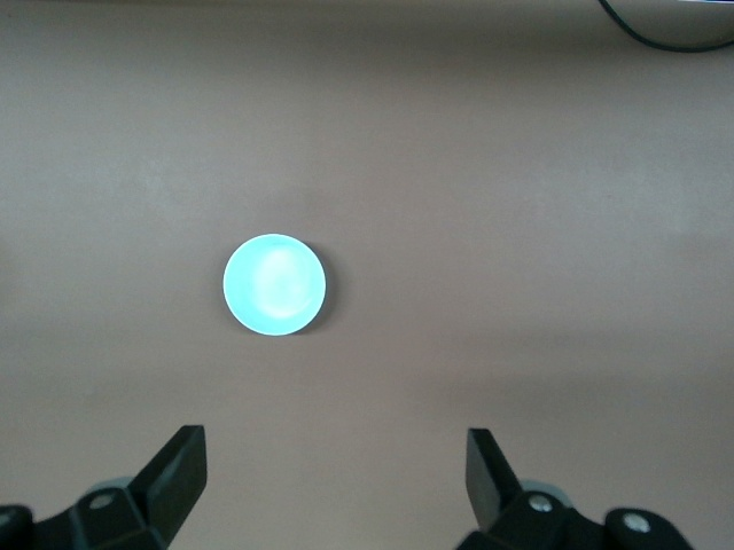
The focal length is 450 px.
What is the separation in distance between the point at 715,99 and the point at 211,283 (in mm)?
675

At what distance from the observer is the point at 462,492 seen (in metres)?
0.586

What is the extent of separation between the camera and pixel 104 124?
0.548 meters

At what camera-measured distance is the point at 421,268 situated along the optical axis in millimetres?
564

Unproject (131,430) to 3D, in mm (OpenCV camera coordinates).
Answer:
(-313, 202, 578)

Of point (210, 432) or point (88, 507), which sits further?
point (210, 432)

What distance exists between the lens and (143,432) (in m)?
0.578

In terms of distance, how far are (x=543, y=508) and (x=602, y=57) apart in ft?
1.986

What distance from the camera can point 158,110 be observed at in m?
0.547

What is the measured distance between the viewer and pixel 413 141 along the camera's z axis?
1.812 ft

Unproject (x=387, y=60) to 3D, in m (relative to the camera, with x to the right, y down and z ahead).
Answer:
(0.021, -0.267, 0.544)

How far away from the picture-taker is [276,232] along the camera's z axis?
0.559 metres

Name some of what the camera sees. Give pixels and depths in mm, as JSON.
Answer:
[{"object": "light blue bowl", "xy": [273, 285], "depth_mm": 553}]

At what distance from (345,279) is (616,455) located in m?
0.428

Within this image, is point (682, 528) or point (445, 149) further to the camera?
point (682, 528)

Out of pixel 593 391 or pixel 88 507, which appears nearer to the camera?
pixel 88 507

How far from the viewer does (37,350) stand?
56.8 centimetres

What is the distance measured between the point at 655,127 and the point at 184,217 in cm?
60.4
